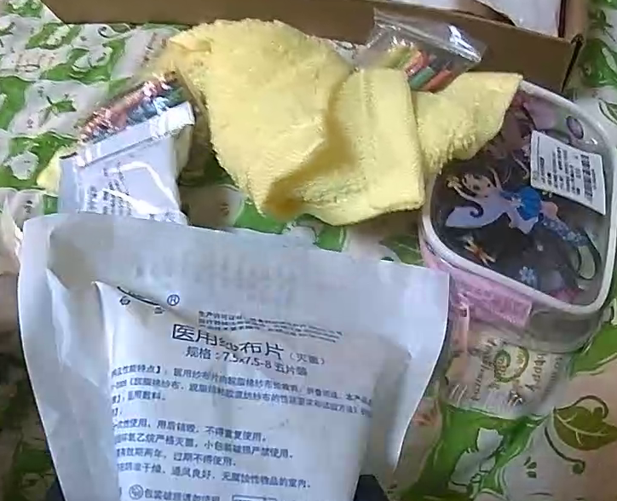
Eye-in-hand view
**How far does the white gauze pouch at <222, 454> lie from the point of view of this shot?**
92mm.

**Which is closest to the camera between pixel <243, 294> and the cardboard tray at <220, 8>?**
Pixel <243, 294>.

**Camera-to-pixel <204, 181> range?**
209mm.

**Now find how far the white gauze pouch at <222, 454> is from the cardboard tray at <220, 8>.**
222mm.

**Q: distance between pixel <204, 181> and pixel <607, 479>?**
177mm.

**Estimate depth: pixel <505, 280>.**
142mm.

